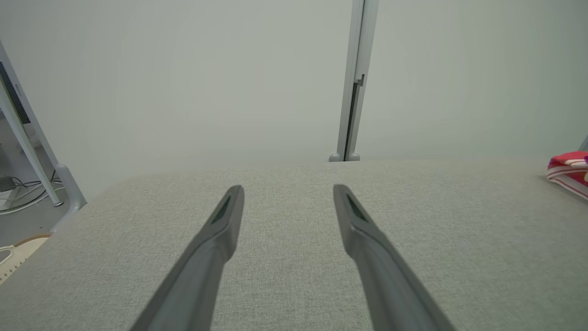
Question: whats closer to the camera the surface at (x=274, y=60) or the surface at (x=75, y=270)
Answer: Going with the surface at (x=75, y=270).

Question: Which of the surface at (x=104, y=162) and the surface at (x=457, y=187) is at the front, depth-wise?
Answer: The closer one is the surface at (x=457, y=187).

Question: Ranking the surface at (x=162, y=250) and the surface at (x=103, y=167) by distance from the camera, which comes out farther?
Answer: The surface at (x=103, y=167) is more distant.

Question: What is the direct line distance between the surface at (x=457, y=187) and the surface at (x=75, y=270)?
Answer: They're about 557 mm apart.

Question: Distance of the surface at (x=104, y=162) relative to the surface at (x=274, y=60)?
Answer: Straight line: 685 mm.

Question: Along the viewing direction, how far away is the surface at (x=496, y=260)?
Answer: Depth: 246 mm.

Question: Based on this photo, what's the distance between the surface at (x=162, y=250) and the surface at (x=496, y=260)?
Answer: roughly 389 mm

